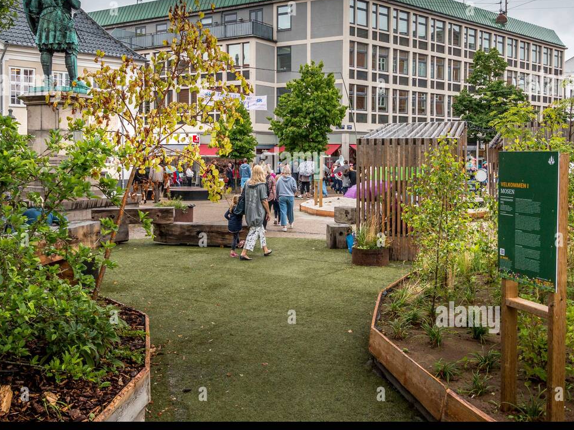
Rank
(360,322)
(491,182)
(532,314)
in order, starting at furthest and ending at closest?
(491,182) → (360,322) → (532,314)

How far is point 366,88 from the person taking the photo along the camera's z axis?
52.9 metres

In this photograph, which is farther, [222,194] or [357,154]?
[357,154]

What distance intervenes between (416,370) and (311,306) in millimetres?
3487

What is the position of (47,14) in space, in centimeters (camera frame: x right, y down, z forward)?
(-475, -399, 1293)

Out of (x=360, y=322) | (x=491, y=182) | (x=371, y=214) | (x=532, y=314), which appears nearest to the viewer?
(x=532, y=314)

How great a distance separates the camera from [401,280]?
8.70 metres

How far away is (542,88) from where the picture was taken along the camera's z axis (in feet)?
255

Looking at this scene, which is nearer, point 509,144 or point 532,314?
point 532,314

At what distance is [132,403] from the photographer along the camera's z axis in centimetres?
453

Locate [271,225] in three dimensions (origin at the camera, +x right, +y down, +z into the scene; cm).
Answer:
(-42, 27, 1801)

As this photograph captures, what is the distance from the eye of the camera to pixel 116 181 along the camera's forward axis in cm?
494

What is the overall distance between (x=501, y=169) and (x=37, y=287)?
321 cm

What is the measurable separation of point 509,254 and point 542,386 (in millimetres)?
1196

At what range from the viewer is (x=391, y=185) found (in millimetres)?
12120

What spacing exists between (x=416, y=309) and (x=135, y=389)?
3.47 metres

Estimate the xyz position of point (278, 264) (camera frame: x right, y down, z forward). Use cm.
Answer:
(-15, 88, 1178)

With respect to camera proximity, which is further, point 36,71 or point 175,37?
point 36,71

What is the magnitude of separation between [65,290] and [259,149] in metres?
47.3

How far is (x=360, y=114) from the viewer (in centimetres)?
5259

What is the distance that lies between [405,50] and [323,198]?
3236cm

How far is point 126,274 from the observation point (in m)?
10.8

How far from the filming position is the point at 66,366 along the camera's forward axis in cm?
451
